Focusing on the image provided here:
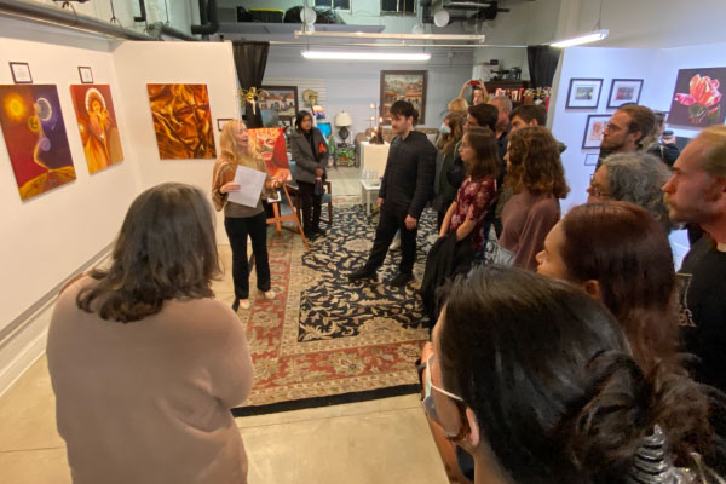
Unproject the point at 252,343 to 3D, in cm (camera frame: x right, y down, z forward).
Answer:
(-93, 85, 320)

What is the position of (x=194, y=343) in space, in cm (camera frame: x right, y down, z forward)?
(-46, 28, 103)

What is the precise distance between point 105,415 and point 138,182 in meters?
4.61

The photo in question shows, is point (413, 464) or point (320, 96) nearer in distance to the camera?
point (413, 464)

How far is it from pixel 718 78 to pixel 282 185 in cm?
537

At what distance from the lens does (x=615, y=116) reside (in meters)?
2.71

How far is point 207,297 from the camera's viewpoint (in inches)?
45.5

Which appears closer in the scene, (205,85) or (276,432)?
(276,432)

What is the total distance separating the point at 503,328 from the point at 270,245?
4.95m

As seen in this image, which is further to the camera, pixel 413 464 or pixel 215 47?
pixel 215 47

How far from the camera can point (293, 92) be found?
10.6 meters

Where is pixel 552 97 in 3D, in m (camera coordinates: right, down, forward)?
(2.76, -2.11, 5.54)

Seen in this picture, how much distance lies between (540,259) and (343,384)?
73.1 inches

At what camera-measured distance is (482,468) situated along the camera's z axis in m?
0.67

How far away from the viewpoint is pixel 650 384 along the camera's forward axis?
569 mm

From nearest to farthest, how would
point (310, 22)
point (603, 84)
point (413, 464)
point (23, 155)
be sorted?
point (413, 464) → point (23, 155) → point (603, 84) → point (310, 22)

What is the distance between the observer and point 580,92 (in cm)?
542

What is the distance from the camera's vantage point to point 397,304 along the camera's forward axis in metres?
3.77

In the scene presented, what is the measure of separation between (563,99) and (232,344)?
5.88 metres

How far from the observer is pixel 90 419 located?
1035 mm

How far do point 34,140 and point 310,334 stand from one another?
272cm

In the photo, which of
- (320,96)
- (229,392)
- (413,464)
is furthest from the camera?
(320,96)

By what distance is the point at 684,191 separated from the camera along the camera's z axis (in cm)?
137
